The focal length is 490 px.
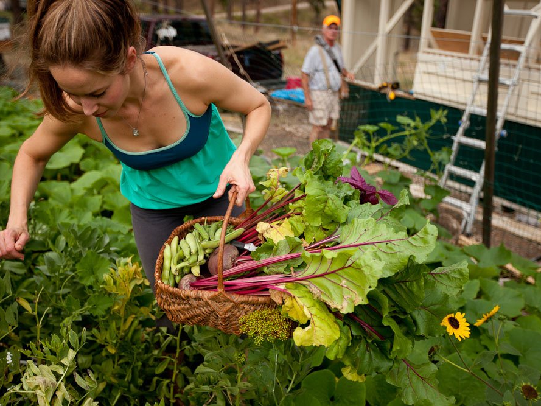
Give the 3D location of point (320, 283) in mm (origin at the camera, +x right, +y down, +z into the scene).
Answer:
(128, 206, 1267)

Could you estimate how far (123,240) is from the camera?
2.78 m

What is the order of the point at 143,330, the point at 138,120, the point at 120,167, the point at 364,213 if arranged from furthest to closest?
the point at 120,167, the point at 143,330, the point at 138,120, the point at 364,213

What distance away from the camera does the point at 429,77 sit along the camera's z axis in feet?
20.8

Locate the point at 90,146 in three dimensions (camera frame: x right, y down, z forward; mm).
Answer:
(-1790, -564, 4883)

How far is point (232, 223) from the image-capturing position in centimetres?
176

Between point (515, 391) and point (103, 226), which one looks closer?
point (515, 391)

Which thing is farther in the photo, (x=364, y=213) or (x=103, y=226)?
(x=103, y=226)

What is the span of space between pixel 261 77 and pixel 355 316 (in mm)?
8971

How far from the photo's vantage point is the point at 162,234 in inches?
82.7

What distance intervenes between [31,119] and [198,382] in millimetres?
4932

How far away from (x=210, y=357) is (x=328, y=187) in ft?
2.28

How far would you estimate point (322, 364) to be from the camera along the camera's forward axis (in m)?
2.20

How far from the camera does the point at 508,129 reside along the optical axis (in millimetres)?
5478

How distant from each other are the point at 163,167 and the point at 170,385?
3.15 ft

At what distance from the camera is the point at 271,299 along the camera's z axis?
134 centimetres

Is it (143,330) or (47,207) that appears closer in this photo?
(143,330)

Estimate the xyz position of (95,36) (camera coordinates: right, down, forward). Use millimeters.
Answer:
(-498, -474, 1393)

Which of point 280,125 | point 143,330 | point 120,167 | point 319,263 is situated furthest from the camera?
point 280,125

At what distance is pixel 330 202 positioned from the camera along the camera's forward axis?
1.46 m

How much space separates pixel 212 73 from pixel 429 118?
508cm

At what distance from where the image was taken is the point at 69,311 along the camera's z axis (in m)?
1.90

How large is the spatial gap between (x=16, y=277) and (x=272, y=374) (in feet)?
4.31
